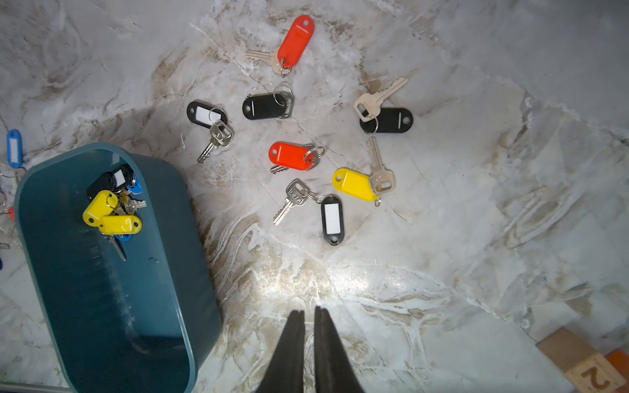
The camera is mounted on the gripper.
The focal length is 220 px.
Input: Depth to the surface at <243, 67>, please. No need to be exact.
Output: 0.23 m from the camera.
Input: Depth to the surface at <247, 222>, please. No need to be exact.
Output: 0.25 m from the camera.
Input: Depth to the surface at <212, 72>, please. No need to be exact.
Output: 0.24 m from the camera.
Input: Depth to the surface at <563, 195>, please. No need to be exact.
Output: 0.19 m from the camera.
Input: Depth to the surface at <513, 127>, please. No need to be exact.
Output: 0.19 m from the camera.
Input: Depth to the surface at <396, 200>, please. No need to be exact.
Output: 0.22 m from the camera.
